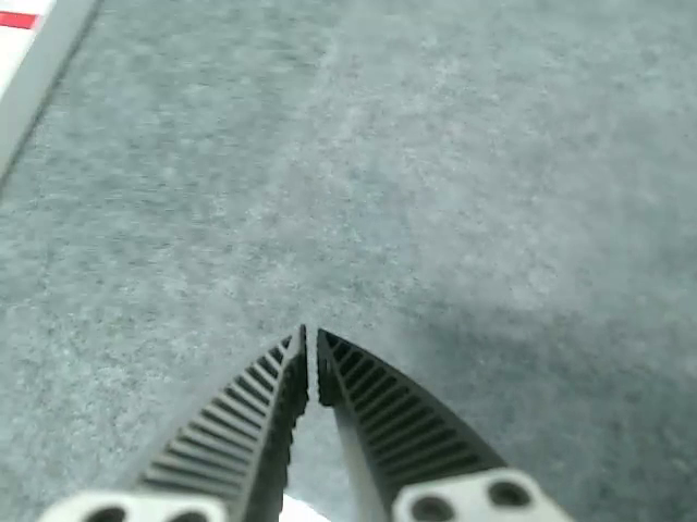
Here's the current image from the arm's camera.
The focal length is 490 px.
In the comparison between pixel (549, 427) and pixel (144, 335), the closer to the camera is pixel (549, 427).
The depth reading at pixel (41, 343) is 213 millimeters.
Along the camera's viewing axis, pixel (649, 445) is 157 millimeters out.
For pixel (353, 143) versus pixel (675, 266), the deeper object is pixel (353, 143).
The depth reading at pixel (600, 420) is 162 millimeters.
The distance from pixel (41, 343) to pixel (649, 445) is 237 millimeters.
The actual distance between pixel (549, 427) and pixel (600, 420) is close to 16 millimeters.
